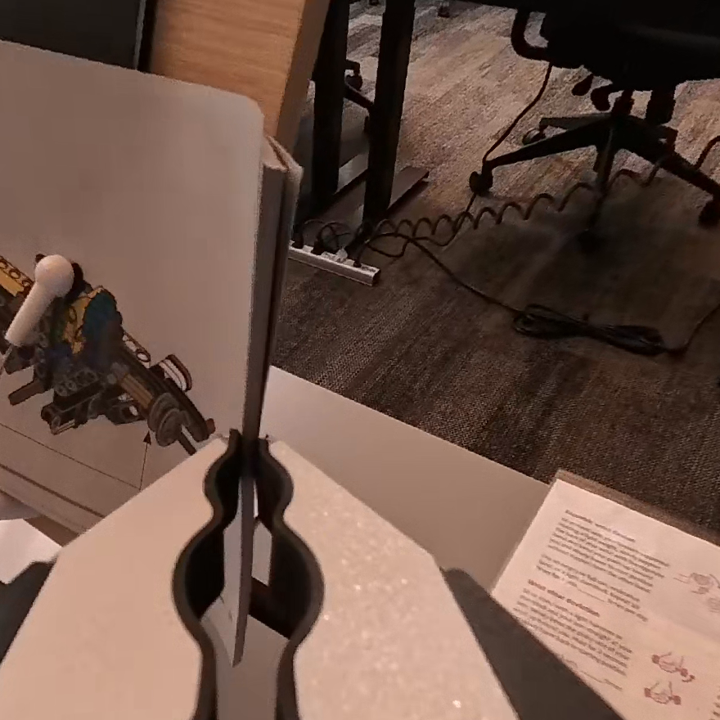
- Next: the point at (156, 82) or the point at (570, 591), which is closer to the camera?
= point at (156, 82)
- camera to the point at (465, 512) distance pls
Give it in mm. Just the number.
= 397
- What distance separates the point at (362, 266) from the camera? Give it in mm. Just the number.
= 1866
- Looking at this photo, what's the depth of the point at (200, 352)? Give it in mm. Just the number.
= 160
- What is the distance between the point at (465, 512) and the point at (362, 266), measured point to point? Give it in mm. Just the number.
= 1504
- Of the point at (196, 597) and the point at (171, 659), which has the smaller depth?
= point at (171, 659)
